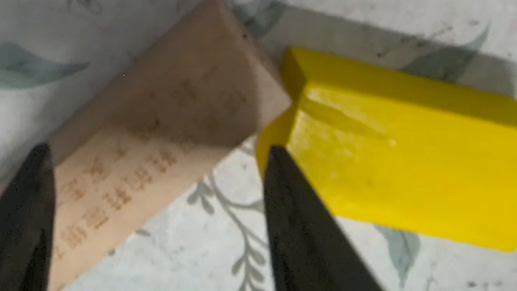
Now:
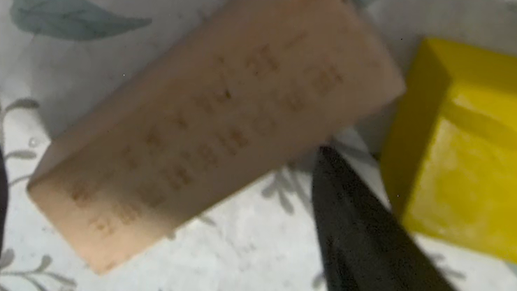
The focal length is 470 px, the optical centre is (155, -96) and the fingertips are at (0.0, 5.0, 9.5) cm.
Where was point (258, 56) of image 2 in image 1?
[181, 88]
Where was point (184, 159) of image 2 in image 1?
[123, 182]
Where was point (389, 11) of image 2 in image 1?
[280, 37]
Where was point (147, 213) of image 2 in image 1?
[91, 235]
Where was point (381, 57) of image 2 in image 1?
[273, 77]
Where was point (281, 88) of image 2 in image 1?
[200, 112]
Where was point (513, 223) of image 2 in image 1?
[347, 188]
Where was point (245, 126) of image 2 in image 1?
[173, 147]
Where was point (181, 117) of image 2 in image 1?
[120, 147]
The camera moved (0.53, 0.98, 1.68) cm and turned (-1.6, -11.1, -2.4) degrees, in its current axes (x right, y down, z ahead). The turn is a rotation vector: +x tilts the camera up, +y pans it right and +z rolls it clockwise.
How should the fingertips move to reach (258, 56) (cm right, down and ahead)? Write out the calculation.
Match in image 1: (181, 88)
Lens distortion: small, but non-square pixels can throw off triangulation
Depth: about 8.1 cm
Right of the camera: about 1.8 cm
Down from the camera: about 2.4 cm
Offset = (right, down, depth) - fingertips = (1.8, 2.4, 8.1) - (0.0, 5.0, 9.5) = (1.8, -2.6, -1.4) cm
Between the fingers? no
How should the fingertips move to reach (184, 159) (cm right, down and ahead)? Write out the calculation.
Match in image 1: (123, 182)
Lens distortion: small
With the camera's turn undone = (123, 182) rotated by (1.6, 11.1, 2.4) degrees = (203, 166)
Parallax in x = 203 - 184 = 19 px
Pixels from centre = 203 - 155 = 48 px
Depth = (focal length * move right - pixels from centre * move ahead) / parallax = (470 * 0.53 - 48 * 1.68) / 19 = (249.1 - 80.64) / 19 = 168.46 / 19 = 8.9 cm
Right of the camera: about 0.5 cm
Down from the camera: about 4.5 cm
Offset = (right, down, depth) - fingertips = (0.5, 4.5, 8.9) - (0.0, 5.0, 9.5) = (0.5, -0.5, -0.6) cm
Between the fingers? yes
